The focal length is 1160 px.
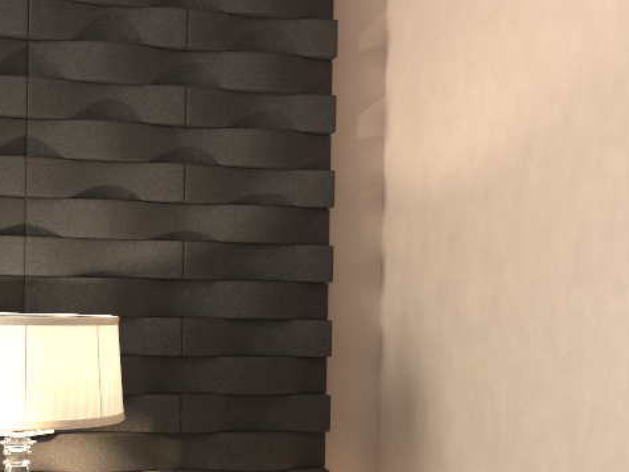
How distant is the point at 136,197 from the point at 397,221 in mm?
685

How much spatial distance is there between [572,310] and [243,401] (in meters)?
1.23

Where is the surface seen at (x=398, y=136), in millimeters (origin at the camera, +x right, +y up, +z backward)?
(222, 260, -3104)

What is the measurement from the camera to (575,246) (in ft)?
6.74

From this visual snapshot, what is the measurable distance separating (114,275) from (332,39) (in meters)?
0.85

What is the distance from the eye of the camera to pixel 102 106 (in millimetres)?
3001

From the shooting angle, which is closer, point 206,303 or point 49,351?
point 49,351

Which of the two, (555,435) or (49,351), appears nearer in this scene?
(555,435)

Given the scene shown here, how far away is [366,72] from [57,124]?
33.8 inches

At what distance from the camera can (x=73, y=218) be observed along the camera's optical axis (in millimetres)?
2945

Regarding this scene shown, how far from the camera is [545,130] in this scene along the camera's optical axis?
7.21ft

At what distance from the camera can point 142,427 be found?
2967 millimetres

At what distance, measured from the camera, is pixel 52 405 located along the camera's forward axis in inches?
91.5

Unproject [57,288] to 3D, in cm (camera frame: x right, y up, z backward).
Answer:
(-65, -13, -294)

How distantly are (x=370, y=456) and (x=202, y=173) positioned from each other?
2.97 ft

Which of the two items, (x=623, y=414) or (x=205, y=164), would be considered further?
(x=205, y=164)

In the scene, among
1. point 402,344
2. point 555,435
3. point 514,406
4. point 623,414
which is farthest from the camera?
point 402,344

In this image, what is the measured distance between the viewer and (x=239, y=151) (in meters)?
3.05

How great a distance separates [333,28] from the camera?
3.13 m

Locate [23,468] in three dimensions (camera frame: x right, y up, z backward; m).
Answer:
(-0.63, -0.51, -2.49)

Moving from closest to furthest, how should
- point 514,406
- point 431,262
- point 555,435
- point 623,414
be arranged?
point 623,414
point 555,435
point 514,406
point 431,262

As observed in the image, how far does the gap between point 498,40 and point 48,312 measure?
1.31 meters

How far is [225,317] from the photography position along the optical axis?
3.03 m
